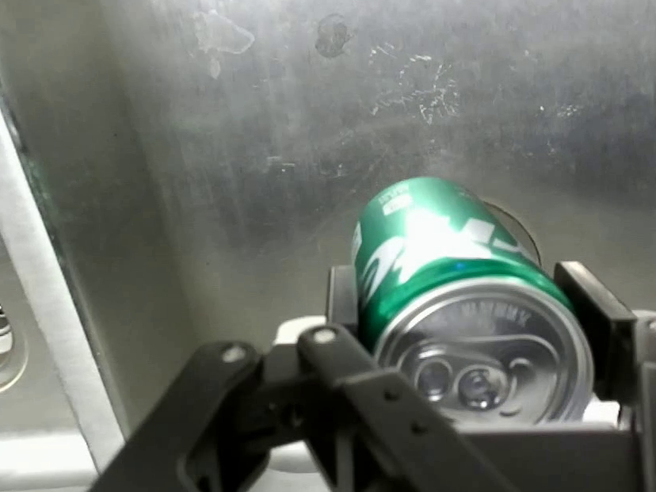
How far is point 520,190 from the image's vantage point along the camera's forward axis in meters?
0.36

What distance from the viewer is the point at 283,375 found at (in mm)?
118

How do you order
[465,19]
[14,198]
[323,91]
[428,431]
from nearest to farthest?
[428,431] → [14,198] → [465,19] → [323,91]

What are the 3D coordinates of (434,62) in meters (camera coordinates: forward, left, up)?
(0.331, -0.062, 0.106)

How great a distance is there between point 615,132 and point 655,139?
0.076 ft

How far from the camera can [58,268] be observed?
27.0 cm

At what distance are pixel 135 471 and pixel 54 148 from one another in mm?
218

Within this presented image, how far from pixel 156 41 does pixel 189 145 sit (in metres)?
0.06

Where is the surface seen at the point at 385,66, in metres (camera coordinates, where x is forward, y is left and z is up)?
(0.335, -0.034, 0.105)

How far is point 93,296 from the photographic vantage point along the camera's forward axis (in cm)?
28.6

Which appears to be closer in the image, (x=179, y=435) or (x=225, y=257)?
(x=179, y=435)

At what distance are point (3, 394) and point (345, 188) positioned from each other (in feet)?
1.09

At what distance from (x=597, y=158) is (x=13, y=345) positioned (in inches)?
17.95

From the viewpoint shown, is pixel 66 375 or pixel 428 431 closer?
pixel 428 431

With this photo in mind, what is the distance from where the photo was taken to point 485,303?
13.4 centimetres

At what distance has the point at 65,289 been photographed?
0.900ft

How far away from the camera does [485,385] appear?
14.0 centimetres

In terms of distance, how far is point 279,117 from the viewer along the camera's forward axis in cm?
35.5

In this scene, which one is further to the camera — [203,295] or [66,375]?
[203,295]

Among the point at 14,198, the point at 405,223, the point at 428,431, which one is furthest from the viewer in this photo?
the point at 14,198

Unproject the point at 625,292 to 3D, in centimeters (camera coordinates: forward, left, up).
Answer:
(37.3, -19.5, -3.1)

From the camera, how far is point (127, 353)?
1.029ft

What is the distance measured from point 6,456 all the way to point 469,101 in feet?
1.50
